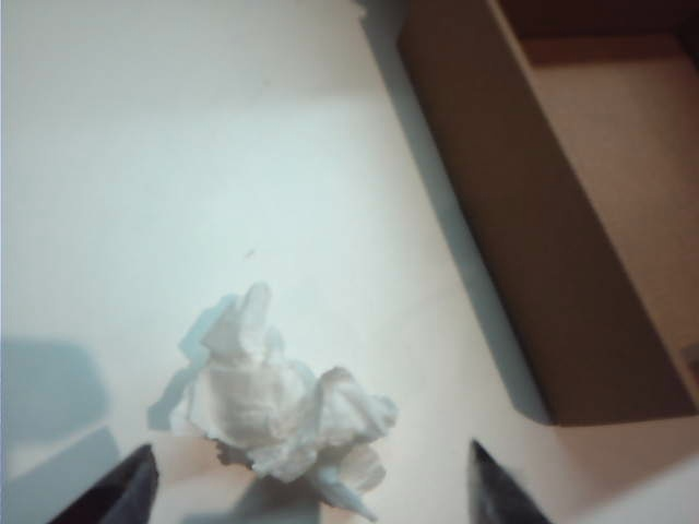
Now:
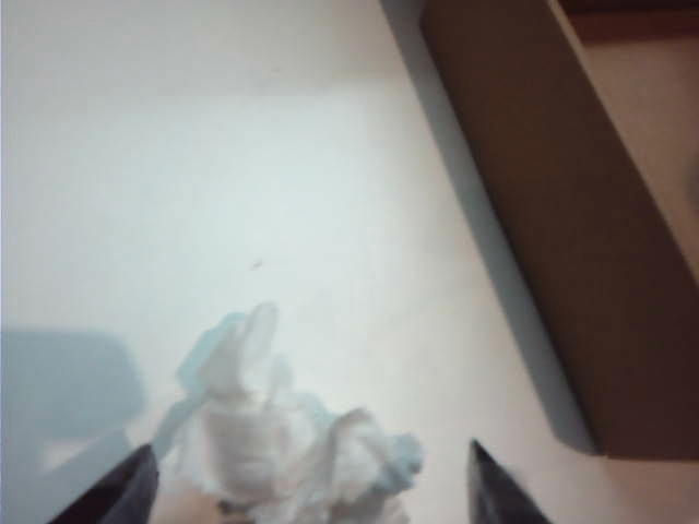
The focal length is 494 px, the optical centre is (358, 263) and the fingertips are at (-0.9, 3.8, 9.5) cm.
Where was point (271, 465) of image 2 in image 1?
[268, 413]
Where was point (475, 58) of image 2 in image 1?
[445, 78]
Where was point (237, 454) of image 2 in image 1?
[238, 404]
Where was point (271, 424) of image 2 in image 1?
[267, 379]
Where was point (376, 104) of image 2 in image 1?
[357, 116]
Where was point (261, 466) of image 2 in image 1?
[259, 414]
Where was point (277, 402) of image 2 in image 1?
[272, 362]
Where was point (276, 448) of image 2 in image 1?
[272, 399]
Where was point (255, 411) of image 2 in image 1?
[253, 368]
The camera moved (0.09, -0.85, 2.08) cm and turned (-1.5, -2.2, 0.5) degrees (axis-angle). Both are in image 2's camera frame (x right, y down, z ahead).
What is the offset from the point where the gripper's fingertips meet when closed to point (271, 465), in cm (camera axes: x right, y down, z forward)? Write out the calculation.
Same point in image 1: (268, 413)
Lens distortion: small
Corrected for the turn = (268, 413) rotated by (1.5, 2.2, -0.5) degrees = (289, 399)
Parallax in y = 399 − 465 = -66 px
Pixels from centre = 399 − 263 = 136 px
Depth = (focal length × move down − pixels from centre × move ahead) / parallax = (494 × (-0.85) − 136 × 2.08) / (-66) = (-419.9 − 282.88) / (-66) = -702.78 / (-66) = 10.6 cm
Right of the camera = (x − centre x) × depth / focal length = (271 − 358) × 10.6 / 494 = -1.9 cm
Down from the camera = (y − centre y) × depth / focal length = (465 − 263) × 10.6 / 494 = 4.3 cm
Offset = (right, down, depth) − fingertips = (-1.9, 4.3, 10.6) − (-0.9, 3.8, 9.5) = (-1.0, 0.5, 1.1) cm
Is that point where the fingertips would close? maybe
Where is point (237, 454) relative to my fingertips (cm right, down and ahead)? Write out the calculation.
Same point in image 1: (238, 404)
Lens distortion: small
Corrected for the turn = (238, 404) rotated by (1.5, 2.2, -0.5) degrees = (260, 390)
Parallax in y = 390 − 454 = -64 px
Pixels from centre = 390 − 263 = 127 px
Depth = (focal length × move down − pixels from centre × move ahead) / parallax = (494 × (-0.85) − 127 × 2.08) / (-64) = (-419.9 − 264.16) / (-64) = -684.06 / (-64) = 10.7 cm
Right of the camera = (x − centre x) × depth / focal length = (237 − 358) × 10.7 / 494 = -2.6 cm
Down from the camera = (y − centre y) × depth / focal length = (454 − 263) × 10.7 / 494 = 4.1 cm
Offset = (right, down, depth) − fingertips = (-2.6, 4.1, 10.7) − (-0.9, 3.8, 9.5) = (-1.7, 0.3, 1.2) cm
Is that point where the fingertips would close? maybe
